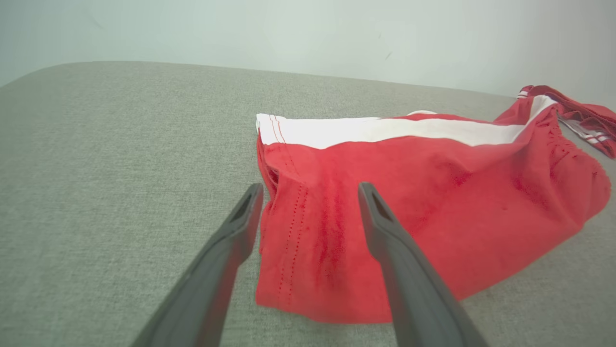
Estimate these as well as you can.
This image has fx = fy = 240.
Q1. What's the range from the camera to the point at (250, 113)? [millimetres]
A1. 248

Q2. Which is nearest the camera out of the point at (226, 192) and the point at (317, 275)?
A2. point at (317, 275)

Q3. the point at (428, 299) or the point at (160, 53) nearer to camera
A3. point at (428, 299)

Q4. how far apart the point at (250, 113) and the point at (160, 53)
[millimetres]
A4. 392

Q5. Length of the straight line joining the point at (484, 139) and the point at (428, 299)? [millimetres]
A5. 220

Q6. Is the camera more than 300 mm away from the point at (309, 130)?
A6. Nope.

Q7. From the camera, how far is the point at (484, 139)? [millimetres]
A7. 218

